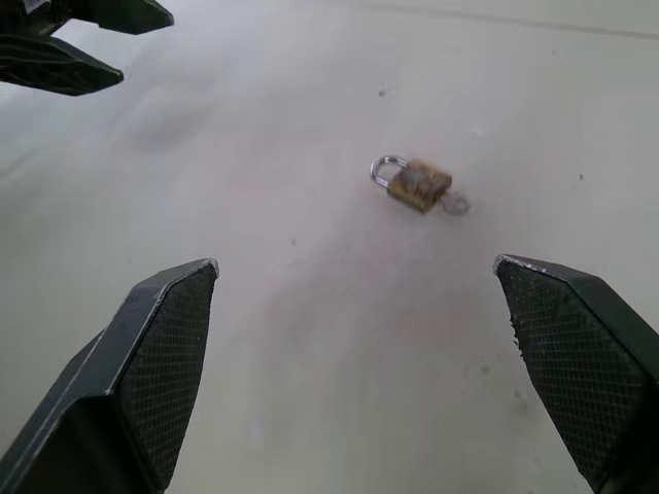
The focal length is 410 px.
Q1. How much further from the lens than the surface at [558, 306] is the surface at [350, 262] (mm)? Reply in plain English.
A1. Approximately 115 mm.

Q2. Which is nearer to us in this shot, the surface at [152, 294] or the surface at [314, 319]? Reply in plain English.
A2. The nearer one is the surface at [152, 294].

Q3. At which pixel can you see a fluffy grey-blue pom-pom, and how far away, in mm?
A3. I'd need a view that shows the fluffy grey-blue pom-pom, and this one doesn't.

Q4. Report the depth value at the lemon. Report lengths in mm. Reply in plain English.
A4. I'd need a view that shows the lemon, and this one doesn't.

Q5. is the surface at [97, 383] behind the padlock depth-wise
Return a boolean.
A5. False

